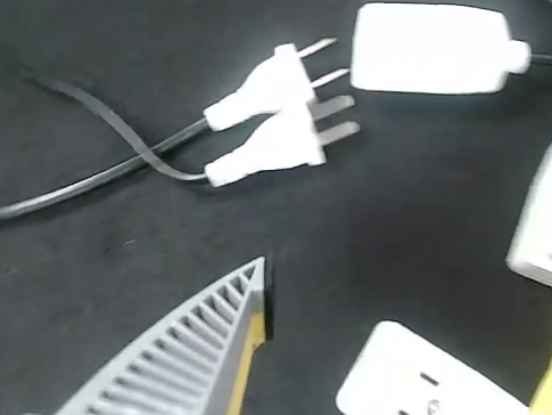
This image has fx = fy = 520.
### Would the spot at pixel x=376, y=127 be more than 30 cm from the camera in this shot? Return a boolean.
False

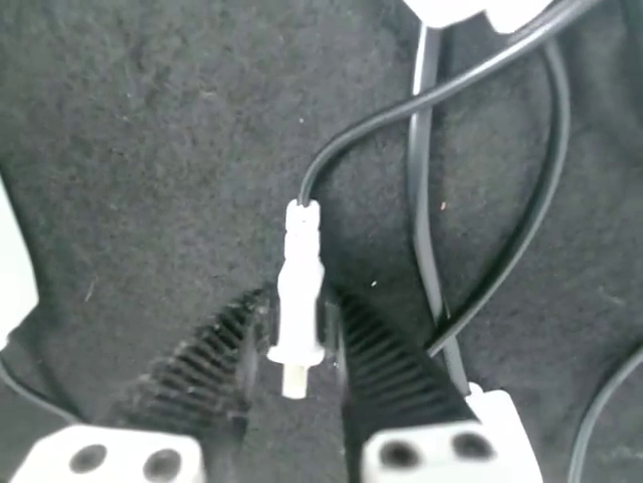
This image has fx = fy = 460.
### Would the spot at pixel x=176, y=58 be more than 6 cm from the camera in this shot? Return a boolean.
True

